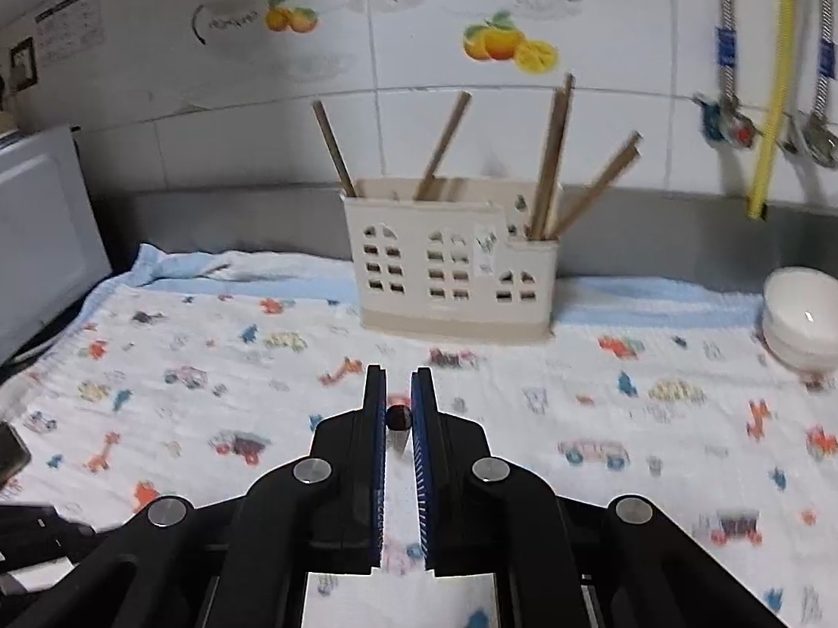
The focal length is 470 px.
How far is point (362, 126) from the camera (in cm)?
52.1
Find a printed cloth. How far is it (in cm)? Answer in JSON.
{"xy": [180, 393], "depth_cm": 40.5}
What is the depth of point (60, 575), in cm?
21.7
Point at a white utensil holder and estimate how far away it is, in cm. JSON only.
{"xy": [450, 264], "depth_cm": 41.2}
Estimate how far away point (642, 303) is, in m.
0.468
